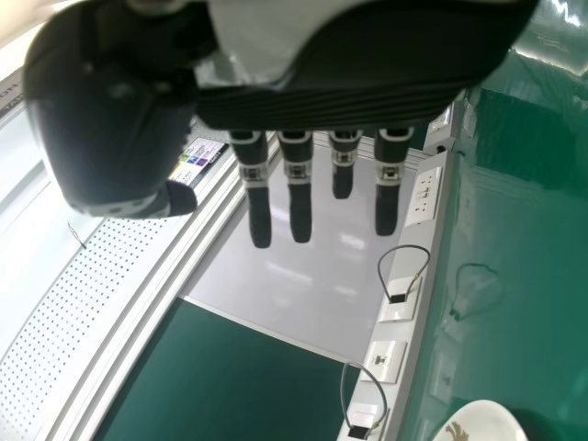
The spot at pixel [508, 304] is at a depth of 0.293 m.
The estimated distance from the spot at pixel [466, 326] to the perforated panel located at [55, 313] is 0.973 m.
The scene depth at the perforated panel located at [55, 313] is 0.744 m.
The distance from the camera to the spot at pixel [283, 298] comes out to 0.844 m.
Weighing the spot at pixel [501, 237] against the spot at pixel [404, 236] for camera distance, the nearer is the spot at pixel [501, 237].
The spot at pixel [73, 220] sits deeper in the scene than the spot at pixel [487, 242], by 0.483 m.
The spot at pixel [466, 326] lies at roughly 0.410 m from the camera.
